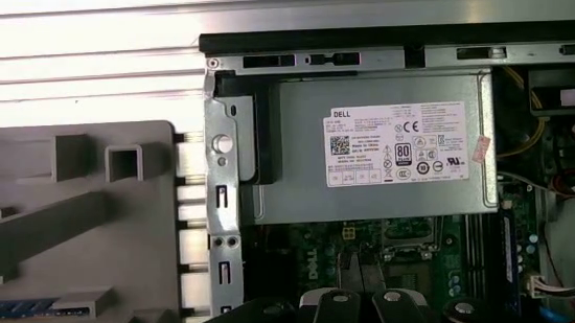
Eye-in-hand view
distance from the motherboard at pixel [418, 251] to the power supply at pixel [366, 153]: 17.8 centimeters
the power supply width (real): 9.1 centimeters
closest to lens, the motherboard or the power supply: the power supply
